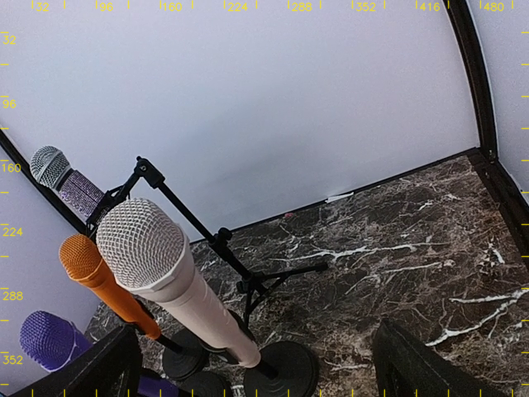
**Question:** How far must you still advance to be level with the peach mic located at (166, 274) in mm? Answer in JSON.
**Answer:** {"answer_mm": 45}

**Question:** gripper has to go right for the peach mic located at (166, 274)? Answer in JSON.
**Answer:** {"answer": false}

